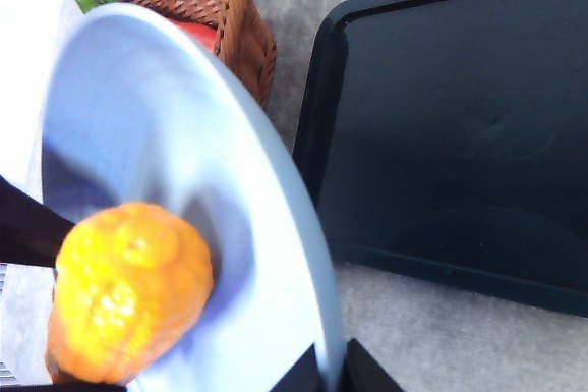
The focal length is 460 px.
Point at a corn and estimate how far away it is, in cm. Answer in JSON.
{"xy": [126, 290], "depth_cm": 13.7}
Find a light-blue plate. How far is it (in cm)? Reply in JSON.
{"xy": [154, 123], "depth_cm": 16.1}
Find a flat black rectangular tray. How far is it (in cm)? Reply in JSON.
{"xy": [488, 144], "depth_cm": 23.3}
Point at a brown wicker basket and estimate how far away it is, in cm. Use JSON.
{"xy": [238, 30], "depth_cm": 28.2}
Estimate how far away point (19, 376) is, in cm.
61.8
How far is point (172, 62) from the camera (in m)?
0.14
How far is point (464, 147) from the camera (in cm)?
24.2
